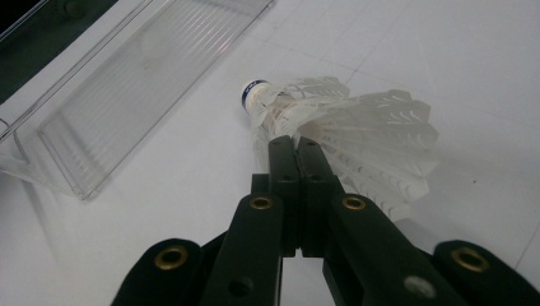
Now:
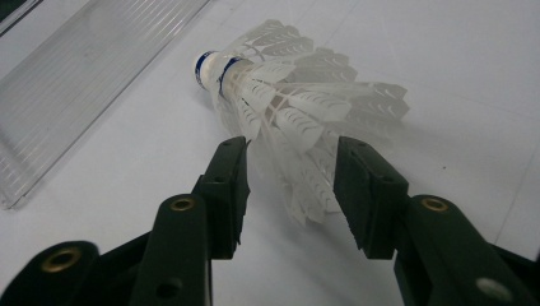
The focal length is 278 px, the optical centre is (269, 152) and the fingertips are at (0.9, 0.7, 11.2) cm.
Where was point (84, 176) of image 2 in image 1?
[144, 175]
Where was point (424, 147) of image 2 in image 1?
[456, 162]
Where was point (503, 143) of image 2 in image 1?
[536, 160]
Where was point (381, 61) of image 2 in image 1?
[416, 79]
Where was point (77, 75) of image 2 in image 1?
[138, 86]
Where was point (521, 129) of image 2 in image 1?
out of view
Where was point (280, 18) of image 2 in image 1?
[320, 37]
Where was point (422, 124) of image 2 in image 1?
[456, 140]
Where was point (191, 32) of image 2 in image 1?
[238, 48]
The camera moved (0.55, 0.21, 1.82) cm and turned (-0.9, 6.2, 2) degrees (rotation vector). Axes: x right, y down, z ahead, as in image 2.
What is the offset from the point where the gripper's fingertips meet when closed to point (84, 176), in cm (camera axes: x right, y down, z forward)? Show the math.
Same point in image 1: (144, 175)
Lens distortion: small
With the camera's turn undone = (144, 175) rotated by (0.9, -6.2, -2) degrees = (107, 177)
Disparity in x = 107 - 84 = 23 px
Pixels from centre = 107 - 269 = -162 px
Depth = (focal length × move right - pixels from centre × move ahead) / disparity = (278 × 0.55 - (-162) × 1.82) / 23 = (152.9 - (-294.84)) / 23 = 447.74 / 23 = 19.5 cm
Right of the camera = (x - centre x) × depth / focal length = (84 - 269) × 19.5 / 278 = -13.0 cm
Down from the camera = (y - centre y) × depth / focal length = (176 - 152) × 19.5 / 278 = 1.7 cm
From the fingertips = (right, down, depth) - fingertips = (-13.0, 1.7, 19.5) - (0.9, 0.7, 11.2) = (-13.9, 1.0, 8.3) cm
Would the fingertips close on that exact spot? no
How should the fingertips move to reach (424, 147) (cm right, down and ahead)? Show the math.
Same point in image 1: (456, 162)
Lens distortion: small
With the camera's turn undone = (456, 162) rotated by (0.9, -6.2, -2) degrees = (415, 152)
Disparity in x = 415 - 424 = -9 px, too small to triangulate
Estimated depth ≈ 13.5 cm
Right of the camera = (x - centre x) × depth / focal length = (424 - 269) × 13.5 / 278 = 7.5 cm
Down from the camera = (y - centre y) × depth / focal length = (147 - 152) × 13.5 / 278 = -0.2 cm
From the fingertips = (right, down, depth) - fingertips = (7.5, -0.2, 13.5) - (0.9, 0.7, 11.2) = (6.6, -0.9, 2.3) cm
Would the fingertips close on that exact spot? no
